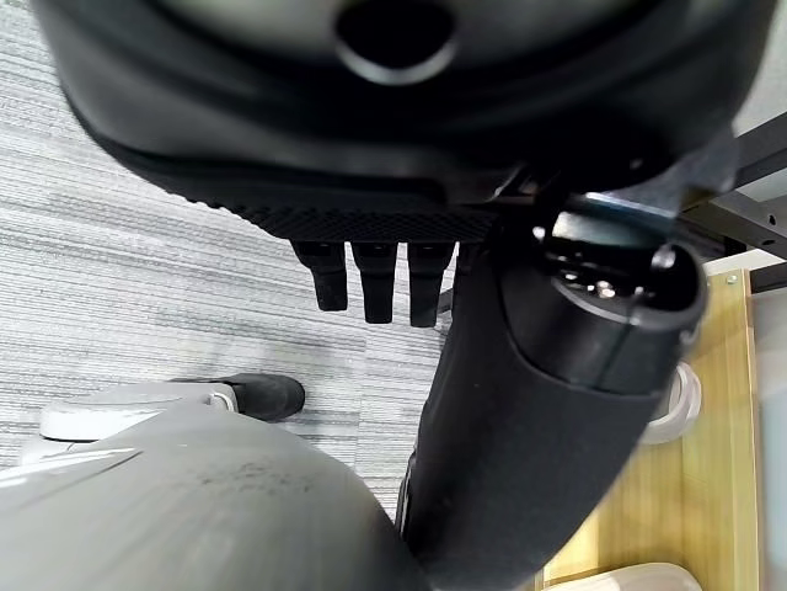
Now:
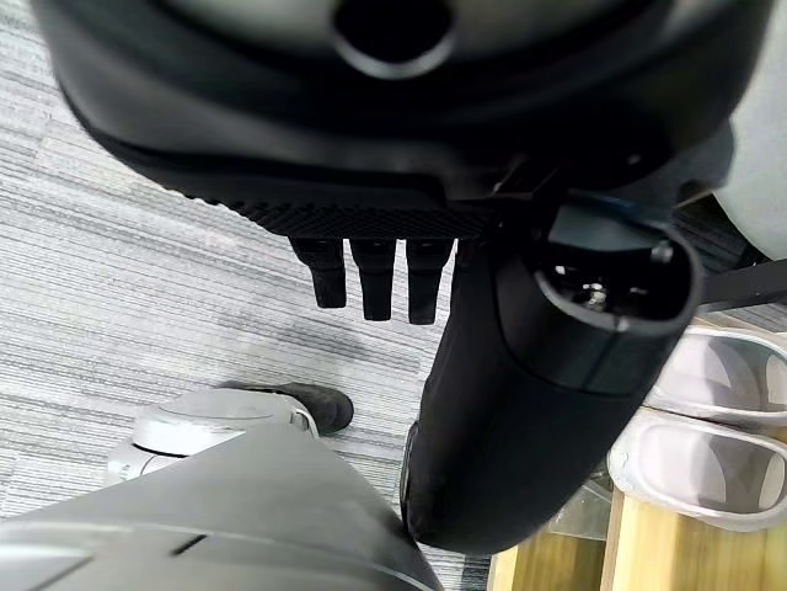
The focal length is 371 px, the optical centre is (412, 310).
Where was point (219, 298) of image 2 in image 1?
[153, 299]
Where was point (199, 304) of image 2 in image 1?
[133, 307]
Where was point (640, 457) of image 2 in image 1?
hidden
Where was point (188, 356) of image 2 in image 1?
[128, 359]
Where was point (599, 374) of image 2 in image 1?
on the gripper
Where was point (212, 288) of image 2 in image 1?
[144, 290]
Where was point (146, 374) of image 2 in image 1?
[87, 382]
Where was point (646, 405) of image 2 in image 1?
hidden
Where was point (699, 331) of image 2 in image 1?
hidden
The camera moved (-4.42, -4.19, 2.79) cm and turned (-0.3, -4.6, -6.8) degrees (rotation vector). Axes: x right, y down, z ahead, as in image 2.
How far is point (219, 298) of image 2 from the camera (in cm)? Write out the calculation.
Same point in image 1: (153, 299)
Lens distortion: small
Corrected for the turn = (153, 299) rotated by (0.3, 4.6, 6.8) degrees = (198, 270)
Parallax in y = 270 - 298 = -28 px
Pixels from centre = 270 - 310 = -40 px
Depth = (focal length * move down - pixels from centre * move ahead) / parallax = (371 * (-4.19) - (-40) * 2.79) / (-28) = (-1554.49 - (-111.6)) / (-28) = -1442.89 / (-28) = 51.5 cm
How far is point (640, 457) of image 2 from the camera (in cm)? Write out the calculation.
Same point in image 1: hidden, so can't triangulate
Depth ~ 30.6 cm
